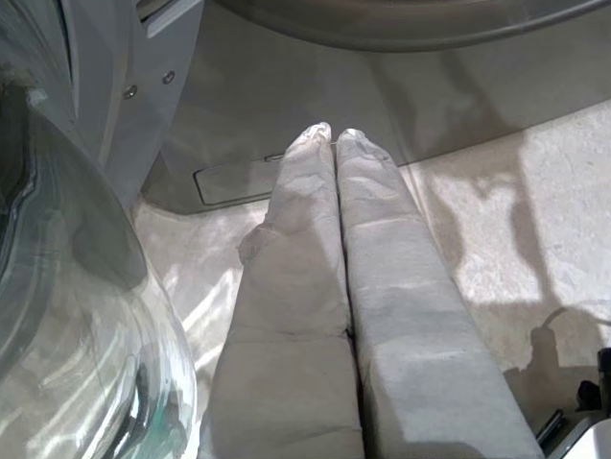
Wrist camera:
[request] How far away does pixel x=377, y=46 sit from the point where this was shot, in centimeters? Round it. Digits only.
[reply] 44
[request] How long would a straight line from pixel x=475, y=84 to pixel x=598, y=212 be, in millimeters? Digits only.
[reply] 297
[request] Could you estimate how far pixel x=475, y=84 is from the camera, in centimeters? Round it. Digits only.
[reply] 57
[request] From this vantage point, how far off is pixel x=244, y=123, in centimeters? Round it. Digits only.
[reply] 52
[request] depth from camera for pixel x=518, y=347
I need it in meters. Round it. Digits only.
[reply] 0.72
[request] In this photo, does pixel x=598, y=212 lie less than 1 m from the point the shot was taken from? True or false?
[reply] True.
